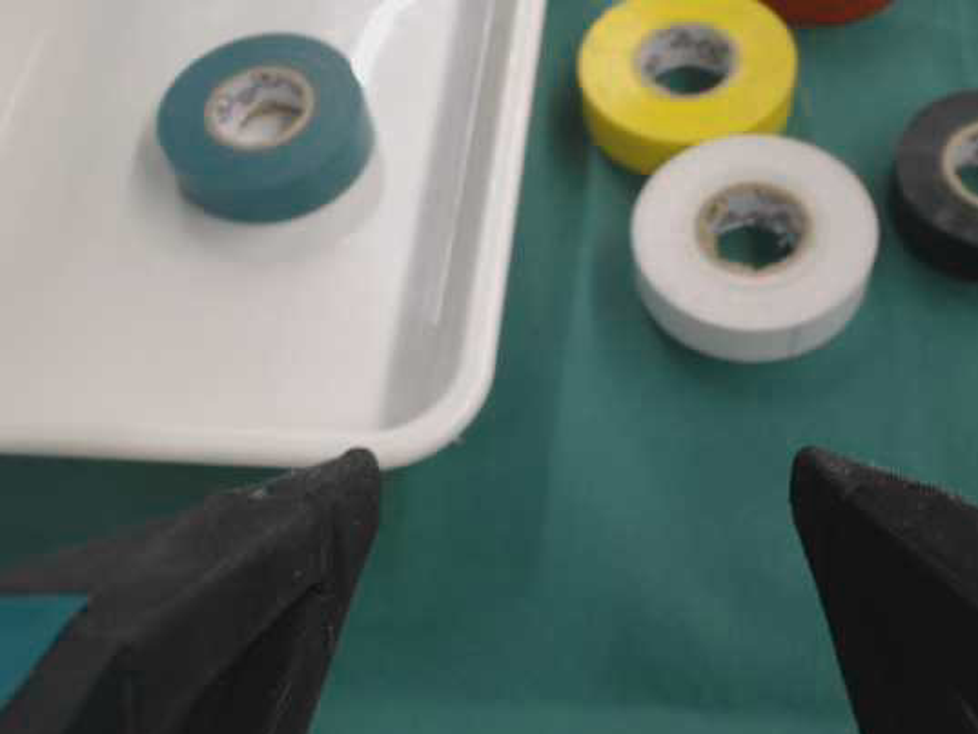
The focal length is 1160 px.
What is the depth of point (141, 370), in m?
0.38
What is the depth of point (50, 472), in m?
0.36
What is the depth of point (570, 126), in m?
0.41
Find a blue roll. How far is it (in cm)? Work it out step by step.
Location: (264, 126)
Edges: (175, 171), (360, 86)
Apparent span = √((360 − 175)² + (171 − 86)²) = 204 px
True span ≈ 6.8 cm
Depth = focal length × true span / apparent span = 1160 × 6.8 / 204 = 38.7 cm
